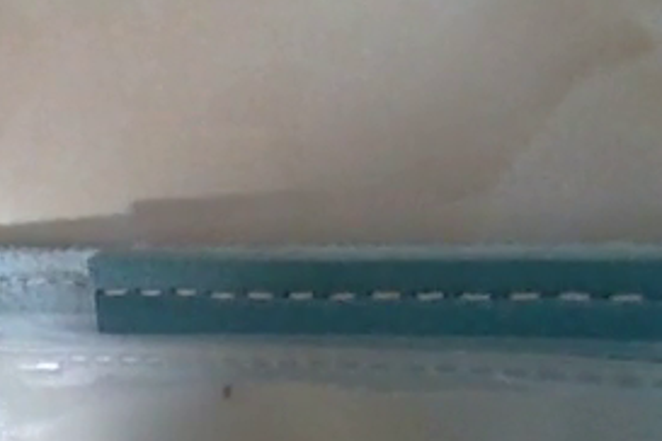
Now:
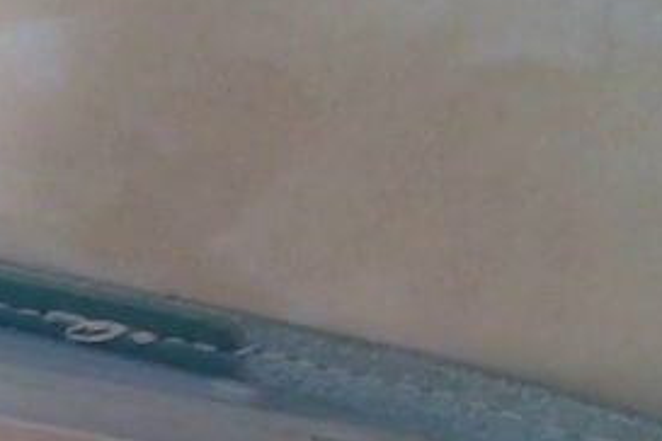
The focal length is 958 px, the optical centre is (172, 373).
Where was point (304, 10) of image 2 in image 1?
out of view
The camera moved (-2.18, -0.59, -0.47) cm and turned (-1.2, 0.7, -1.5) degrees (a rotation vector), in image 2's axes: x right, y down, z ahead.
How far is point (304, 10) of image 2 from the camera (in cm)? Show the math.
In image 1: out of view, so can't triangulate
Estimated depth: about 7.5 cm
